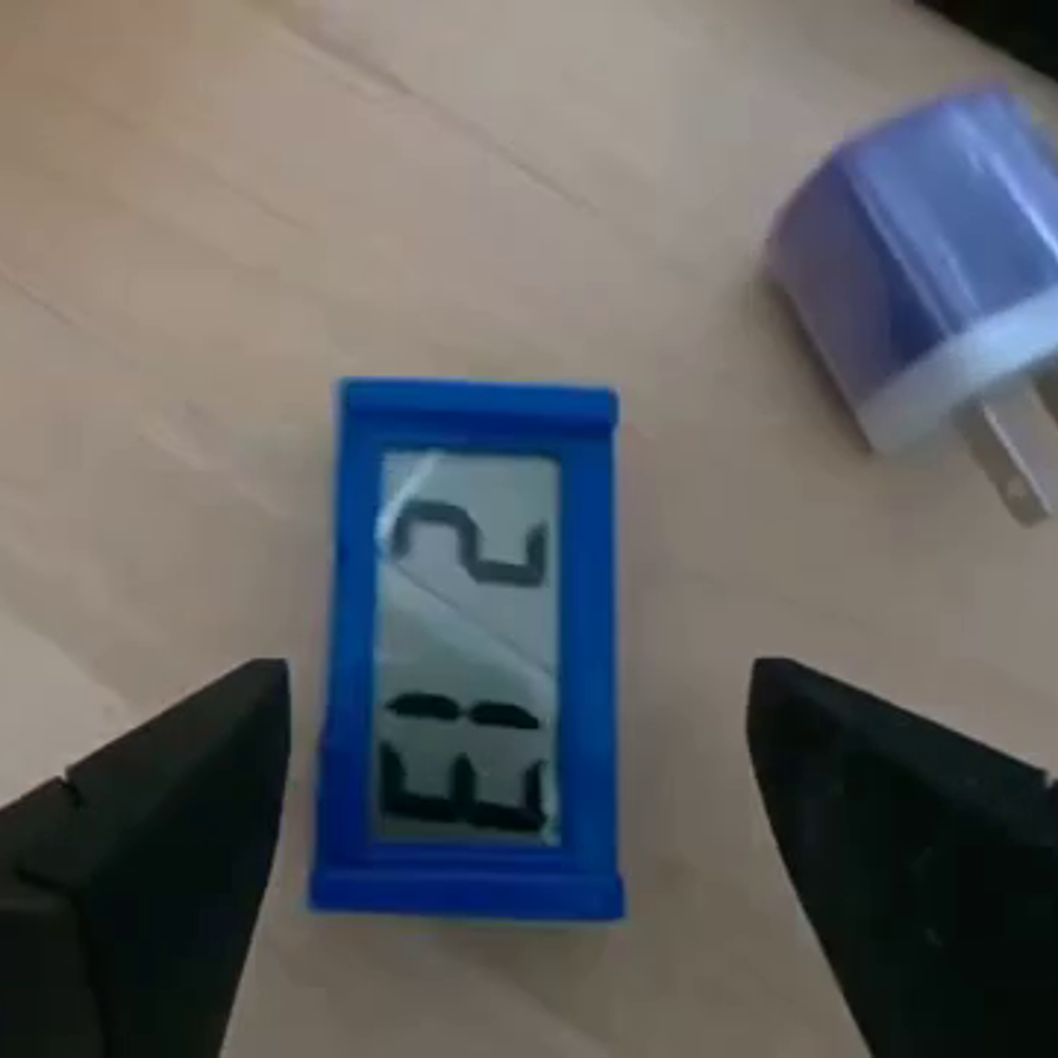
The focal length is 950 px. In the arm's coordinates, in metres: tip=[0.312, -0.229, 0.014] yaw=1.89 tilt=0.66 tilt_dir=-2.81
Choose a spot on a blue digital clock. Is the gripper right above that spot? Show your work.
Blue digital clock: at (474, 648)
Going straight down, the gripper lands at: (515, 692)
Error right in the image: about -0.005 m
Error up in the image: about 0.005 m
Image right, in the arm's axes = (cos(yaw), sin(yaw)) = (cos(1.89), sin(1.89)) = (-0.314, 0.949)
Image up, in the arm's axes = (-sin(yaw), cos(yaw)) = (-0.949, -0.314)
Move = error right * image right + error up * image up = -0.005 * (-0.314, 0.949) + 0.005 * (-0.949, -0.314) = (-0.003, -0.006) m
New position = tip + move = (0.312, -0.229) + (-0.003, -0.006) = (0.309, -0.235) m
Distance to move = sqrt((-0.003)^2 + (-0.006)^2) = 0.007 m
Lined up (within 0.02 m)? 0.007 < 0.02, so yes
